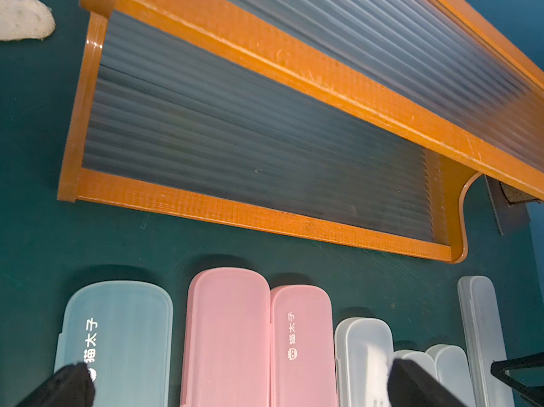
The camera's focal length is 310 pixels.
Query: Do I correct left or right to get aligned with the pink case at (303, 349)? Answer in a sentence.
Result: To line up with the pink case at (303, 349), the gripper must shift right.
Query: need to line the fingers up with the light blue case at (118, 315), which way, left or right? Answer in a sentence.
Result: In this image, the light blue case at (118, 315) sits on the gripper's left.
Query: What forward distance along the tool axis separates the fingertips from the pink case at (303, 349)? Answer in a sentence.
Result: The pink case at (303, 349) lies ahead of the gripper tips, along the gripper axis, by 0.131 metres.
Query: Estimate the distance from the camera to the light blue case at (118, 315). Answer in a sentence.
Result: The light blue case at (118, 315) is at a depth of 0.214 metres.
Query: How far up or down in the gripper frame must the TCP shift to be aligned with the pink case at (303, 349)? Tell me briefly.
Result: It's 0.165 metres down in the gripper's frame.
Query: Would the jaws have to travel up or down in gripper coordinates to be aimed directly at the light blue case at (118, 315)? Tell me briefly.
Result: The gripper should go down.
